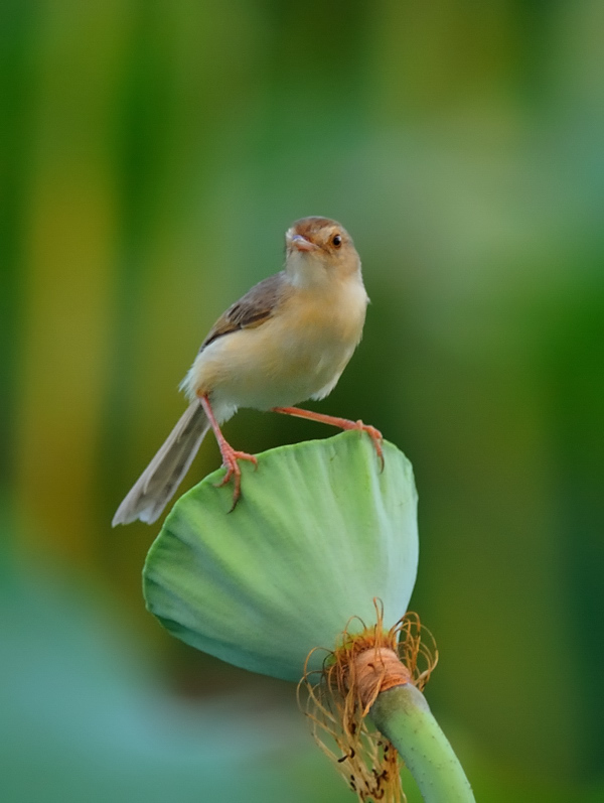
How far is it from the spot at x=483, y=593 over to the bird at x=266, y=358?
about 9 centimetres

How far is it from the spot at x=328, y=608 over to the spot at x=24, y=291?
about 21 centimetres

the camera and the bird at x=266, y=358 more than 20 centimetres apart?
yep

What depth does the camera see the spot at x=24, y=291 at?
about 43 centimetres

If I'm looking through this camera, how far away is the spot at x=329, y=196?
about 46 centimetres

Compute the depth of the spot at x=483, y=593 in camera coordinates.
about 40 centimetres

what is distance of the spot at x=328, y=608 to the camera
about 25 centimetres

